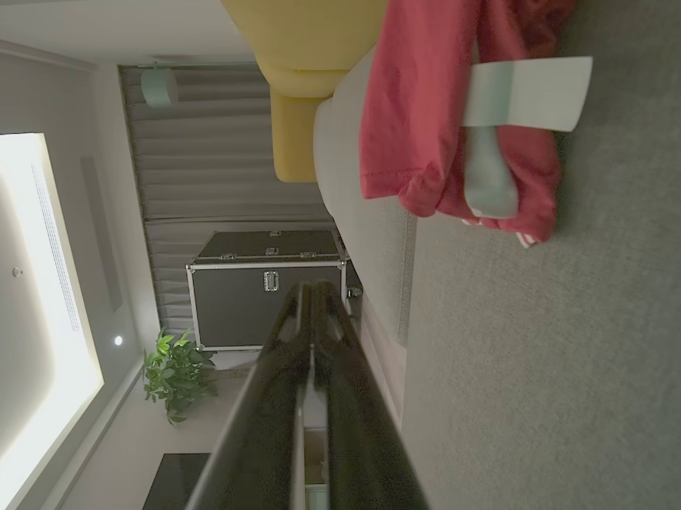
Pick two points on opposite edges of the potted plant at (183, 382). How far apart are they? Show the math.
Real span ≈ 62.3 cm
Opposite edges: (155, 350), (199, 400)
Span in pixels = sqrt((199 - 155)^2 + (400 - 350)^2) = 67 px
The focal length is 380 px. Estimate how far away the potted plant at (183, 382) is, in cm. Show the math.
Depth = focal length * real span / span in pixels = 380 * 62.3 / 67 = 353.3 cm
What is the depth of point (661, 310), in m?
0.122
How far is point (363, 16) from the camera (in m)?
0.668
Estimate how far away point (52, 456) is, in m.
2.758
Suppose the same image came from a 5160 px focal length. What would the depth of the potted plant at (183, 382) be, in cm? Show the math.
Depth = focal length * real span / span in pixels = 5160 * 62.3 / 67 = 4798.0 cm
